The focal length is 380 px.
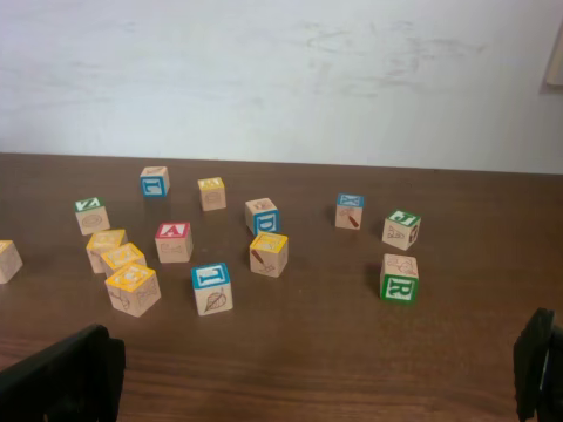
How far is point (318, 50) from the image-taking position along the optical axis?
53.4cm

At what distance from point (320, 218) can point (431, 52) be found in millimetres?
285

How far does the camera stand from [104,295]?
0.358 meters

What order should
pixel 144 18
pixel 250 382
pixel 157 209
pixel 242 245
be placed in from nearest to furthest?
pixel 250 382 → pixel 242 245 → pixel 157 209 → pixel 144 18

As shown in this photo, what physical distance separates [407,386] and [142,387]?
19.1 centimetres

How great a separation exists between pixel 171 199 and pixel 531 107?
536mm

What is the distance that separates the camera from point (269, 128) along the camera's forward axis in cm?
60.0

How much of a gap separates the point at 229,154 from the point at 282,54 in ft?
0.586

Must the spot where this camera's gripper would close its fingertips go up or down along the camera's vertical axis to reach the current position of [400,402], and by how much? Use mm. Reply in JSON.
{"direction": "down", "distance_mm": 99}

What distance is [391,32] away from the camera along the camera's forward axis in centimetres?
51.2

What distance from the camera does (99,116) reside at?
24.24 inches

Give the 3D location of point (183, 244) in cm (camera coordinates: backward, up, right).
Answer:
(-39.2, -3.4, -9.9)

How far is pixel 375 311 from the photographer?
0.337m

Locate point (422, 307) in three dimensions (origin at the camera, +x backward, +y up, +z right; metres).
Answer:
(-0.340, -0.088, 0.129)

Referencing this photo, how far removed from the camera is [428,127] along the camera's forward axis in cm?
57.4

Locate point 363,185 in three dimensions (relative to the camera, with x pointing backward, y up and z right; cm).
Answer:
(-55.5, 3.7, 12.0)

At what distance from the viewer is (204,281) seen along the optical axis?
0.326 meters

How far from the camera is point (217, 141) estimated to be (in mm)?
618

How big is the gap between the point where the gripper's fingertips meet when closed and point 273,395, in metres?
0.197

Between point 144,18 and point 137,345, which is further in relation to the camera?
point 144,18

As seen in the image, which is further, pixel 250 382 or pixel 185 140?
pixel 185 140

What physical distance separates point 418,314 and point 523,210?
0.905ft

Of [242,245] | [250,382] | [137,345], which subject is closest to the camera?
[250,382]

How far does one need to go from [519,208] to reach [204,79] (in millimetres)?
482

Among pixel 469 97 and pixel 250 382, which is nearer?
pixel 250 382

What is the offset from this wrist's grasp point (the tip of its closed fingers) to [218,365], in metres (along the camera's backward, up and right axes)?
(-0.196, -0.082, -0.052)

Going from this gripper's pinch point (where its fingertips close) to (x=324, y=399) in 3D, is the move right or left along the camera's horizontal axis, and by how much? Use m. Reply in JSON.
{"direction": "right", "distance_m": 0.026}
